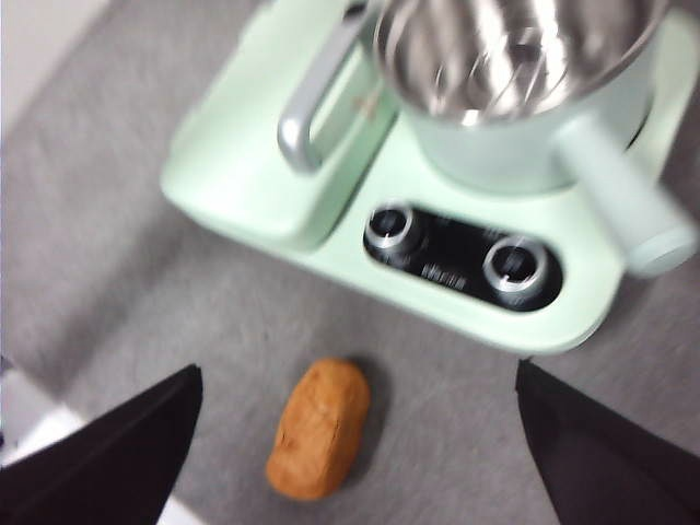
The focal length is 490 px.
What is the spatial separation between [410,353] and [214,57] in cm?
45.5

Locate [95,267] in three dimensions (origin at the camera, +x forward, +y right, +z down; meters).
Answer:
(0.534, -0.284, 0.007)

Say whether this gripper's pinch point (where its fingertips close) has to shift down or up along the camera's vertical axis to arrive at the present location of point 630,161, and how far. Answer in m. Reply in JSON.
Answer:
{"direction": "up", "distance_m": 0.078}

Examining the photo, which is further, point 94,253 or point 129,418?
point 94,253

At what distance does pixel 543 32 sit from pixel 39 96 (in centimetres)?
74.3

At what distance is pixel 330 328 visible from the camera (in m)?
0.397

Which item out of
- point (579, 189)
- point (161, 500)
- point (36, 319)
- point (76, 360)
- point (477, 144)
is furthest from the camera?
point (36, 319)

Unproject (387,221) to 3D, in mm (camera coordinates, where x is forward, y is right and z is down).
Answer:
(328, 19, -26)

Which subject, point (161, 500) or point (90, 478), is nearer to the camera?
point (90, 478)

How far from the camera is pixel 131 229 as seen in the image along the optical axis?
0.538 metres

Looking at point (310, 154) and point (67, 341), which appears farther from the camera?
point (67, 341)

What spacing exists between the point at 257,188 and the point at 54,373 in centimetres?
31.0

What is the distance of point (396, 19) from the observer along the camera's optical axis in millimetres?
302

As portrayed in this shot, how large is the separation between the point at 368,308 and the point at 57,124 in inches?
22.18

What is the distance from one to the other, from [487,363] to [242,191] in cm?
21.7

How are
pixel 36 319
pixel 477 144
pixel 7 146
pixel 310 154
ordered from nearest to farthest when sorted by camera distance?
pixel 477 144 < pixel 310 154 < pixel 36 319 < pixel 7 146

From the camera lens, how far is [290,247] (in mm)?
361

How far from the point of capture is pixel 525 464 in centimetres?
30.7

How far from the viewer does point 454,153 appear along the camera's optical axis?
0.296 m

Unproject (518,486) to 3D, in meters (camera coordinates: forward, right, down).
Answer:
(0.304, 0.098, 0.138)

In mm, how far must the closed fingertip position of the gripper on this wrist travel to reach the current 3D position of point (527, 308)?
192

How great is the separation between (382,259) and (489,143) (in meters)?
0.108

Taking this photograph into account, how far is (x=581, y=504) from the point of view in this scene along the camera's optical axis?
0.093 metres

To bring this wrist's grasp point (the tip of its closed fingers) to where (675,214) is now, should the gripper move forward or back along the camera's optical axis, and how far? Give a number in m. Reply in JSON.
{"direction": "forward", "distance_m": 0.095}

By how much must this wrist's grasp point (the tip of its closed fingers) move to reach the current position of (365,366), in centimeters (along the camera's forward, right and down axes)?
(25.0, 0.4, 5.1)

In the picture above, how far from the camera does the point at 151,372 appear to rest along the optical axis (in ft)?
1.467

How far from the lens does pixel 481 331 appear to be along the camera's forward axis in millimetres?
296
